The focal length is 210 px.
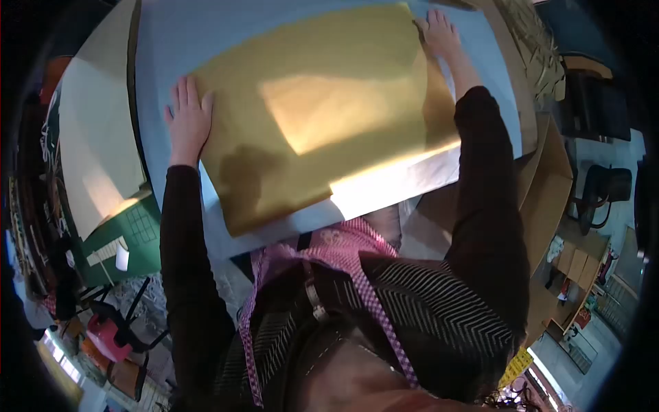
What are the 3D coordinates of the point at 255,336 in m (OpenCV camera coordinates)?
(-0.084, 0.144, 0.197)

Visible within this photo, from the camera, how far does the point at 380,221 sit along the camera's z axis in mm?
474

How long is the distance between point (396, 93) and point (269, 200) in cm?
29.4

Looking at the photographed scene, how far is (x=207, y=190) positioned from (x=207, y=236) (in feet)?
0.301

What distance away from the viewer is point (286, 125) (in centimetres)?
32.8

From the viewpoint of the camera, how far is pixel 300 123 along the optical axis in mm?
328

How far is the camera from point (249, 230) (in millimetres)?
369

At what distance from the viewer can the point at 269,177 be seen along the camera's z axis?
341 millimetres

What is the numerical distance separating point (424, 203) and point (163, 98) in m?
1.044

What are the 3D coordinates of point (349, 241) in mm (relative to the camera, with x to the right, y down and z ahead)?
(41, 69, 437)

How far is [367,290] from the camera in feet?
0.688

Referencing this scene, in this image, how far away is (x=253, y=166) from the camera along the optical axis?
0.336 meters

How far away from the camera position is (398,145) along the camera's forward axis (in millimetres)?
341

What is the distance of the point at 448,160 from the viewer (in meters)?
0.391

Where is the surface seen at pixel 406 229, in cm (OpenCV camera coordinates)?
(38.7, 10.5, 102.2)

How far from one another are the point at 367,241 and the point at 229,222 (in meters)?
0.289
